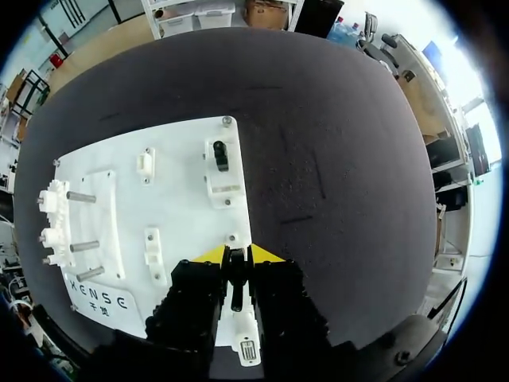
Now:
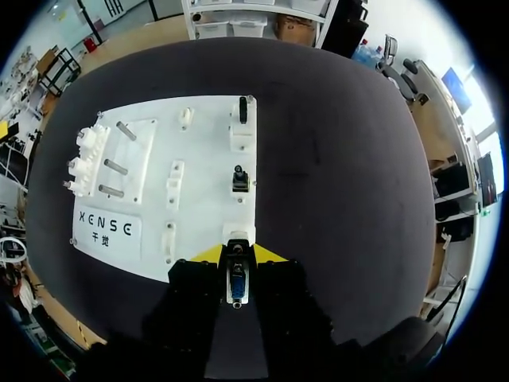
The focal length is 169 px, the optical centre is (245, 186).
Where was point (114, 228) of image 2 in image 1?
[109, 301]
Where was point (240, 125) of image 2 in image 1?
[220, 174]
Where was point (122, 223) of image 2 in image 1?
[114, 296]
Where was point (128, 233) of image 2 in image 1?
[124, 306]
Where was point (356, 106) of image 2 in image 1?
[356, 105]
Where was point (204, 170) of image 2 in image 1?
[185, 237]
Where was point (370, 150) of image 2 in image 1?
[376, 161]
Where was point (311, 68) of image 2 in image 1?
[298, 61]
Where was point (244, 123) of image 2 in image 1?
[225, 171]
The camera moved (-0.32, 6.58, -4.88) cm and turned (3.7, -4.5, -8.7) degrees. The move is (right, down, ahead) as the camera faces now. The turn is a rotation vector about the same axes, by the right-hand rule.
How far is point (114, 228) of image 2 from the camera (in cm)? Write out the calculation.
In image 1: (109, 301)
Lens distortion: too large to triangulate
Estimated depth ≈ 16.8 cm
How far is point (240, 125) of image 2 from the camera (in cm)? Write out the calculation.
In image 1: (220, 174)
Lens distortion: small
Without the rotation = (220, 174) rotated by (-3.7, 4.5, 8.7) degrees = (235, 182)
Disparity in y = 182 - 125 = 57 px
Pixels from centre = 182 - 186 = -4 px
Depth = (focal length · move down - pixels from centre · move ahead) / disparity = (169 · 6.58 - (-4) · (-4.88)) / 57 = (1112.02 - 19.52) / 57 = 1092.5 / 57 = 19.2 cm
